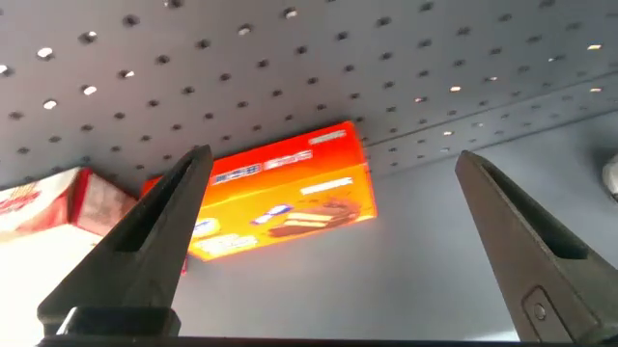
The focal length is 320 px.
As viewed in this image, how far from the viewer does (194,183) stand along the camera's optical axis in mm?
111

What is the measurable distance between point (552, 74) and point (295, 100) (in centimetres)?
19.8

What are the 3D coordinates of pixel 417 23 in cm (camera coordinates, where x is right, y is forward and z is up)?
(6.4, 18.7, 9.0)

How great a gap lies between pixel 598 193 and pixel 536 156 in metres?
0.05

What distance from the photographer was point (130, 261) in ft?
0.25

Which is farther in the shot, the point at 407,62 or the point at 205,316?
the point at 205,316

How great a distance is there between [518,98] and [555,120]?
68 millimetres

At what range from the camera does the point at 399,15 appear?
181 millimetres

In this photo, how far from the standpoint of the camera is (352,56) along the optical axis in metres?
0.20

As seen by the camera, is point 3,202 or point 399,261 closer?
point 3,202

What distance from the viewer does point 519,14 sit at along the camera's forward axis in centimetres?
19.2

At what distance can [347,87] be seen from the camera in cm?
21.8

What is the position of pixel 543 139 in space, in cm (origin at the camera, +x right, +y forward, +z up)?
(22.1, 29.7, 3.4)

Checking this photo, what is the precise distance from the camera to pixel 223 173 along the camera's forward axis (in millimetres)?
243

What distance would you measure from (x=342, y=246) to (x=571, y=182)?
0.675 feet

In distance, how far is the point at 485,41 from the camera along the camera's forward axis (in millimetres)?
206

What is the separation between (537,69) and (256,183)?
22.4 cm

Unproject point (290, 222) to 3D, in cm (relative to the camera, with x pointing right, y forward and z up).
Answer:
(-1.6, 27.1, -4.0)

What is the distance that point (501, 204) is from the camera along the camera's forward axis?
96 millimetres

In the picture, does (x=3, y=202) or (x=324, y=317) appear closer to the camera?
(x=3, y=202)

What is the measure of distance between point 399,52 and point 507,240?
147 mm
